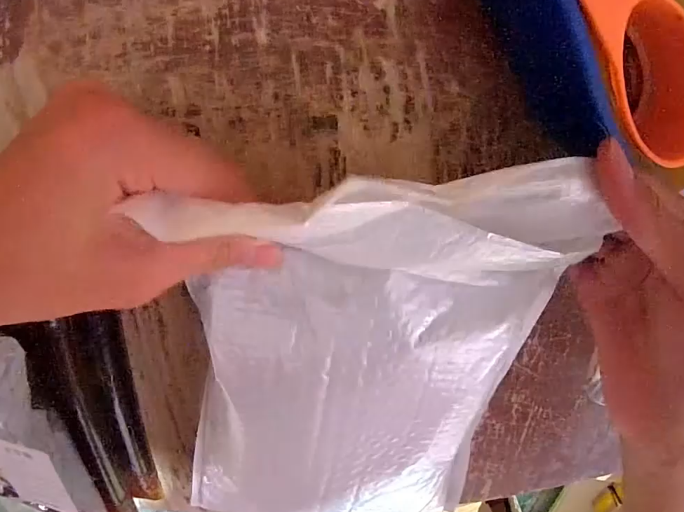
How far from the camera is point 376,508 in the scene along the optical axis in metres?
0.217

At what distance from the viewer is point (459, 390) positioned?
0.595 feet

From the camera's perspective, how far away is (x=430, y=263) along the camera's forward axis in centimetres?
18.0

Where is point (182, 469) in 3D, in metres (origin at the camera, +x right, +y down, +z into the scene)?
(-0.102, 0.143, 0.249)

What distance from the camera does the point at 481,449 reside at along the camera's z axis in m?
0.268

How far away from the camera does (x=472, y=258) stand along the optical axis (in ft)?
0.605

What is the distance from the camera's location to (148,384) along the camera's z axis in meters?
0.222

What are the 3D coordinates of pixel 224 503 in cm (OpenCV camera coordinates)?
(-6.9, 15.8, 23.6)

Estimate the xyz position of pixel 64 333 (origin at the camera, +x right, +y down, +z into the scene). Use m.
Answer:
(-0.113, 0.031, 0.150)

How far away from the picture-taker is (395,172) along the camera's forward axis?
0.661 ft

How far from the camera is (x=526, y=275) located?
0.189m

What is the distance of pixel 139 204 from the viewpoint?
0.116 m
